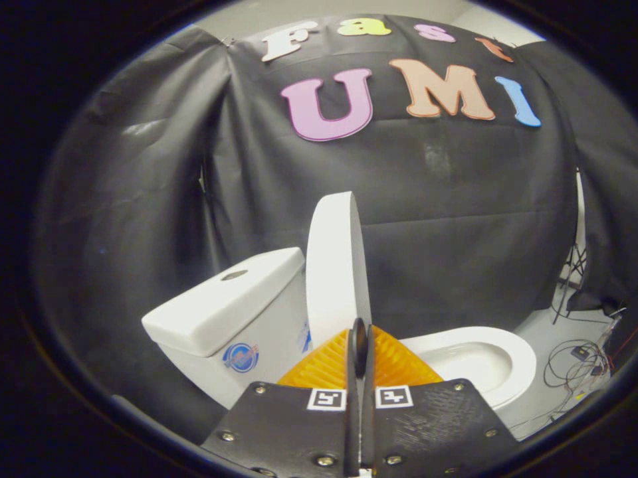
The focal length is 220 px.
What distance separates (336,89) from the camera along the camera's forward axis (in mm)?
596

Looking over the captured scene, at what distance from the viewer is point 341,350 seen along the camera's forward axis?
104 millimetres

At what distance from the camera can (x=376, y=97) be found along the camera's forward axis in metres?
0.567

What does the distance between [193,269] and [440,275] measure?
0.789 meters

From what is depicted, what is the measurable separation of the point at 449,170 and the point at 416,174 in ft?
0.379

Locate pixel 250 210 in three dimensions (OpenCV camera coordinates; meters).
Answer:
(-0.236, -0.109, 0.712)

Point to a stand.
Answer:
[571, 279]

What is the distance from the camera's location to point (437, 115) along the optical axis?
53.4 cm

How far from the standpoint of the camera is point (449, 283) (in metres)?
0.622

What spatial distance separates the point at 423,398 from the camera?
50 mm

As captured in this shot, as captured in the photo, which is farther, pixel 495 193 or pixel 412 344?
pixel 495 193

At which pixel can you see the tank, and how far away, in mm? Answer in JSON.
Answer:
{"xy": [229, 306], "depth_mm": 198}

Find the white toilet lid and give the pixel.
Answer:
(335, 266)

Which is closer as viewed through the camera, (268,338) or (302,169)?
(268,338)

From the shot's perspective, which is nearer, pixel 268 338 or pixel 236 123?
pixel 268 338

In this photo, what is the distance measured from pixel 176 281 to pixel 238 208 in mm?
335

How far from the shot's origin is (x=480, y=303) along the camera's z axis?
0.600 m

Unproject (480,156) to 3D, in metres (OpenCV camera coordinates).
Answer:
(0.516, -0.332, 0.530)

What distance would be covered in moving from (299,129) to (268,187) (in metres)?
0.254

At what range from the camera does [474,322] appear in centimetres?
61.7
